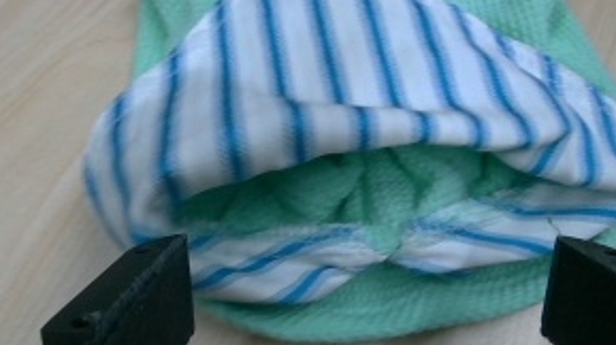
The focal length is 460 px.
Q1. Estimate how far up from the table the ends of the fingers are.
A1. I'd estimate 2.4 cm.

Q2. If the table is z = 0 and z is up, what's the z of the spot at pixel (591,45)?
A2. It's 0.0 cm up.

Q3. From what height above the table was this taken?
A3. The camera is at 13.2 cm.

